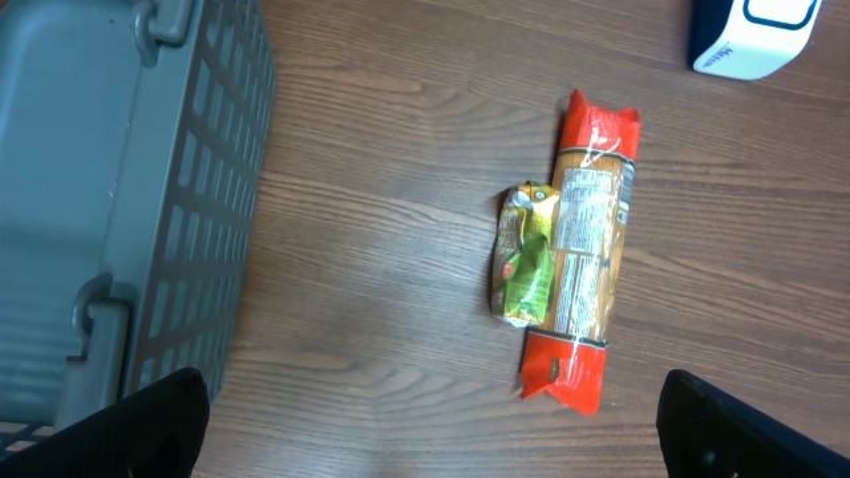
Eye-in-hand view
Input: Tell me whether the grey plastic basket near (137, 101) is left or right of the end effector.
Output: left
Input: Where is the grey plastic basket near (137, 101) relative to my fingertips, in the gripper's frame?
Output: left 0.117 m, up 0.047 m and forward 0.109 m
